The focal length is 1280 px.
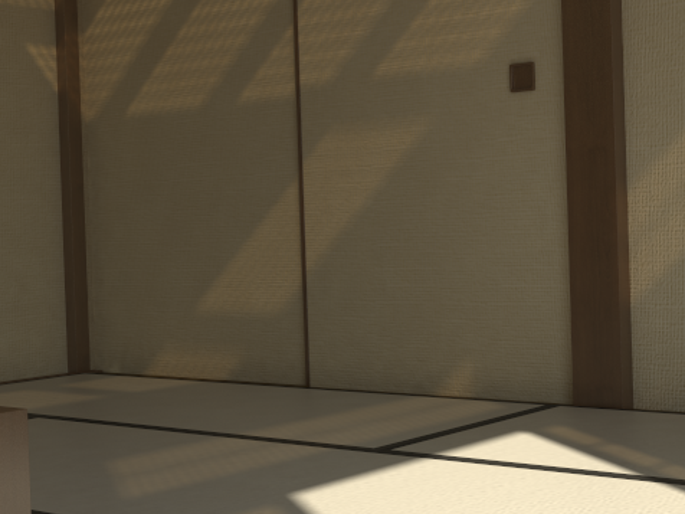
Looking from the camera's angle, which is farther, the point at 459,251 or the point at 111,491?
the point at 459,251

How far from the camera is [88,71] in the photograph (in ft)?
19.9

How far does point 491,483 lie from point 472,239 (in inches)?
66.5

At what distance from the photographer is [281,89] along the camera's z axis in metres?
5.27

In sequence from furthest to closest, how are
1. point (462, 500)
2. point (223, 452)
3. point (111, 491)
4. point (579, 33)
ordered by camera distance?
point (579, 33)
point (223, 452)
point (111, 491)
point (462, 500)

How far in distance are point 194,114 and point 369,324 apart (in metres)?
1.32

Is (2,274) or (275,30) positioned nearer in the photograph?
(275,30)

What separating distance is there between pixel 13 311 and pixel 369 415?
88.4 inches

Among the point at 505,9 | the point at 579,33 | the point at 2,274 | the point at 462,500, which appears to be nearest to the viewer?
the point at 462,500

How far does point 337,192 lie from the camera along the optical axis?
16.6 ft

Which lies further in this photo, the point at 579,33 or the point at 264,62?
the point at 264,62

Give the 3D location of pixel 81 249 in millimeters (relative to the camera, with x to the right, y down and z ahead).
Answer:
(-1216, -34, 6055)

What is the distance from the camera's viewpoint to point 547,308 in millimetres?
4454

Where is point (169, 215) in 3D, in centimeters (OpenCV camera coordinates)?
(-77, -19, 574)

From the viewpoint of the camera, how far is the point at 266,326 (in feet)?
17.6

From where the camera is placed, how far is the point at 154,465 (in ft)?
11.5

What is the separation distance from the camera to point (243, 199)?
17.8 feet

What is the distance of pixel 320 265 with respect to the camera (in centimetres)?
514

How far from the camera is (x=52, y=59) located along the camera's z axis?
6026 millimetres

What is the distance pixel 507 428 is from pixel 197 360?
6.91ft

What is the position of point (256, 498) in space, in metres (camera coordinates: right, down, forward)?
(-0.20, 0.57, 3.01)

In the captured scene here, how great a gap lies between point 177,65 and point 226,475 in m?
2.77

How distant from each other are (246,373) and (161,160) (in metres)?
1.05
